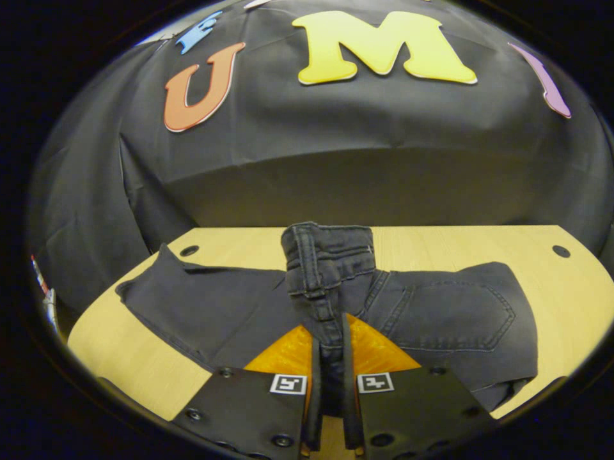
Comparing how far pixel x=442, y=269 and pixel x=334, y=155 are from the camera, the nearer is pixel x=442, y=269.
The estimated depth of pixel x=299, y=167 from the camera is 41.1 cm.
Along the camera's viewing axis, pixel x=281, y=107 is 35.1 cm out.
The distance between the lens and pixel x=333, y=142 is 36.0 cm.
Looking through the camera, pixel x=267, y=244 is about 45.8 cm away.
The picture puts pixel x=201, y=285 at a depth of 30.9 cm.
